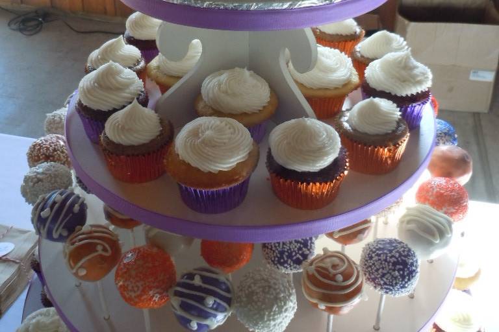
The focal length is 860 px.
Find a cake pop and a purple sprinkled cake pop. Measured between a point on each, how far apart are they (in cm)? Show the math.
Cake pop: pixel (332, 282), depth ≈ 66.5 cm
Purple sprinkled cake pop: pixel (390, 266), depth ≈ 66.9 cm
Difference across the image ≈ 4.7 cm
Depth difference = 66.9 - 66.5 = 0.4 cm
Straight-line distance = √(difference across the image² + depth difference²) = √(4.7² + 0.4²) = 4.7 cm
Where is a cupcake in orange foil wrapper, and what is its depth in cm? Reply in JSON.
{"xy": [306, 163], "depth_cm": 62.8}
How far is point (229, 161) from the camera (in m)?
0.62
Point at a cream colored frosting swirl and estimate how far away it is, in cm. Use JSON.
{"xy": [214, 143], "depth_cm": 62.3}
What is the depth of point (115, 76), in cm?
70.0
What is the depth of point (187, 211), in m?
0.64
